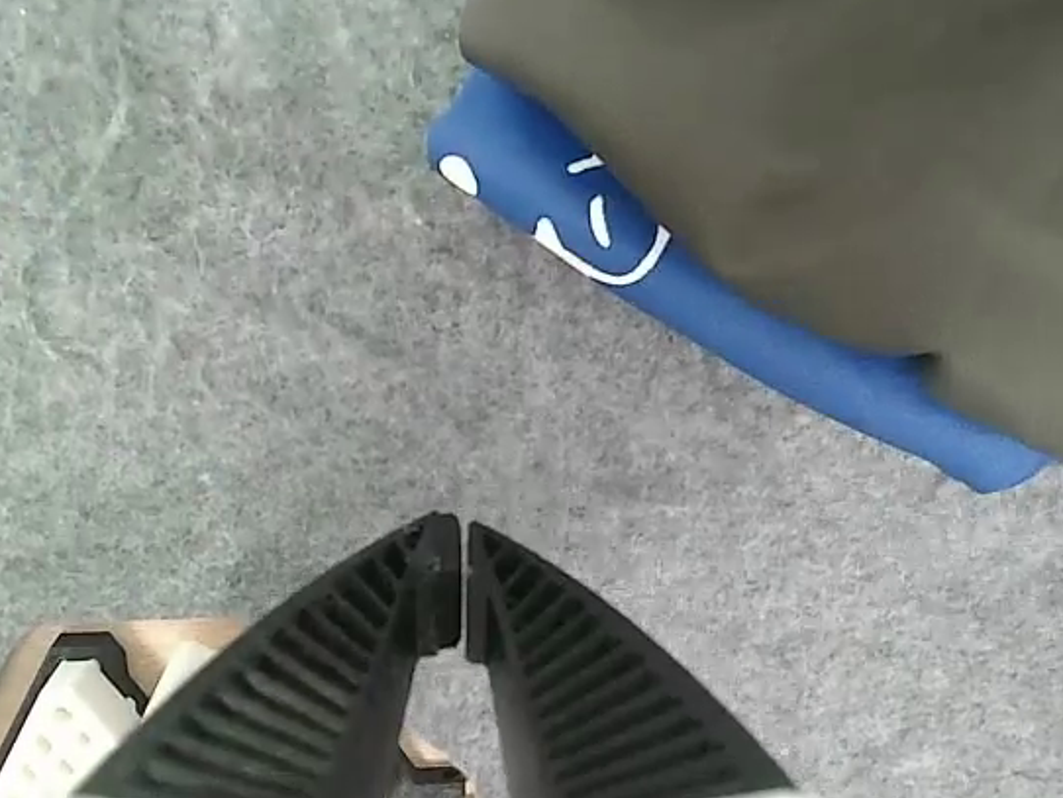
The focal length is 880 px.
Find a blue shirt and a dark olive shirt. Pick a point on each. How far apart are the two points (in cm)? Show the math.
Blue shirt: pixel (742, 328), depth ≈ 18.1 cm
Dark olive shirt: pixel (820, 124), depth ≈ 15.3 cm
Difference in the image plane ≈ 3.4 cm
Depth difference = 18.1 − 15.3 = 2.8 cm
Straight-line distance = √(difference in the image plane² + depth difference²) = √(3.4² + 2.8²) = 4.4 cm
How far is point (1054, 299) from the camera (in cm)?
14.9
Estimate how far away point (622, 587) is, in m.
0.259
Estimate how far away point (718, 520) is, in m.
0.256
